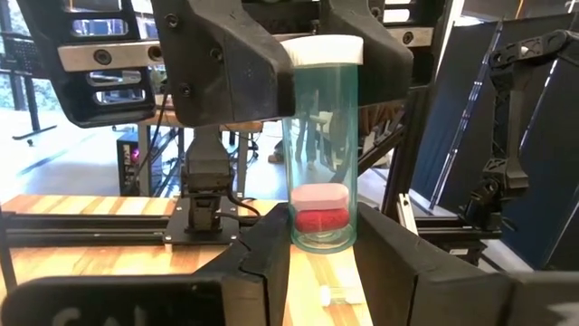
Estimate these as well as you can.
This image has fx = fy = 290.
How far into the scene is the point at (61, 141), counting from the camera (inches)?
Roughly 129.9 inches
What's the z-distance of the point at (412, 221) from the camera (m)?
Roughly 0.553 meters
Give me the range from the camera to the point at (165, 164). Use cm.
Roughly 230.2 centimeters
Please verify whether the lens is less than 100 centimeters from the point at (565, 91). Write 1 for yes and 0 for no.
0
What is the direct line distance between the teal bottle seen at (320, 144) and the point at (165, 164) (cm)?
Roughly 243.5 centimeters
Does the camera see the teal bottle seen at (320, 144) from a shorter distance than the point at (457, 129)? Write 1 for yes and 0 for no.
1
